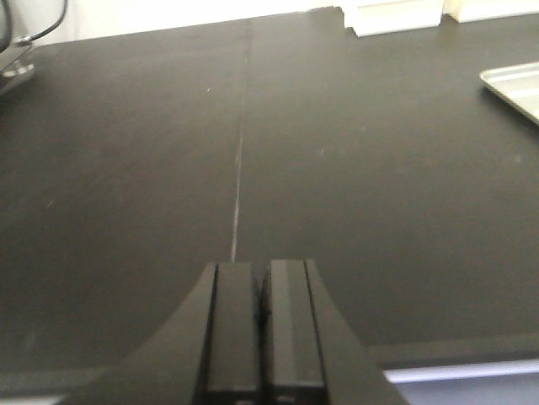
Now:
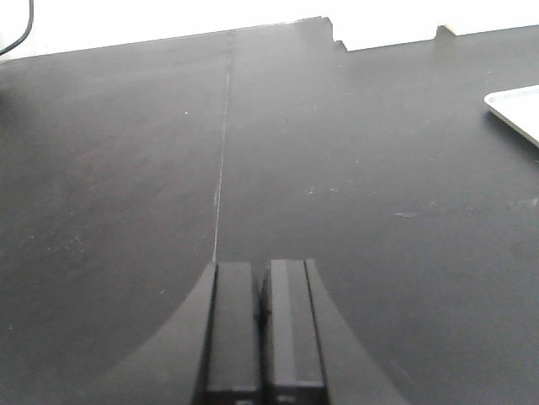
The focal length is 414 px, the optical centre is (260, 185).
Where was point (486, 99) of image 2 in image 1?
[481, 76]
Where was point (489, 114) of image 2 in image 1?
[484, 89]
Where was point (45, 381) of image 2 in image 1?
[99, 290]
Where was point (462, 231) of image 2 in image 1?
[451, 182]
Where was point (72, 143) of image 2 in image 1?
[107, 114]
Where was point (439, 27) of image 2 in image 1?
[443, 15]
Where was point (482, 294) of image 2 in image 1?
[463, 228]
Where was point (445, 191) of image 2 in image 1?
[439, 151]
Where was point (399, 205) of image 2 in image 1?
[398, 162]
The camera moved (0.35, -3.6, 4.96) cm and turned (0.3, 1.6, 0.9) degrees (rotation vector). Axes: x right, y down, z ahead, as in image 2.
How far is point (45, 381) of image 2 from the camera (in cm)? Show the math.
Same point in image 1: (99, 290)
Lens distortion: small
Without the rotation = (99, 290) rotated by (-0.3, -1.6, -0.9) degrees = (87, 296)
Shift in y = 296 - 381 = -85 px
Pixels from centre = 296 - 185 = 111 px
Depth = (focal length * move down - pixels from centre * move ahead) / shift = (414 * (-3.6) - 111 * 4.96) / (-85) = (-1490.4 - 550.56) / (-85) = -2040.96 / (-85) = 24.0 cm
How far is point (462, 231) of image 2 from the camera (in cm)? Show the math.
Same point in image 1: (451, 182)
Lens distortion: small
Without the rotation = (451, 182) rotated by (-0.3, -1.6, -0.9) degrees = (437, 181)
Shift in y = 181 - 231 = -50 px
Pixels from centre = 181 - 185 = -4 px
Depth = (focal length * move down - pixels from centre * move ahead) / shift = (414 * (-3.6) - (-4) * 4.96) / (-50) = (-1490.4 - (-19.84)) / (-50) = -1470.56 / (-50) = 29.4 cm
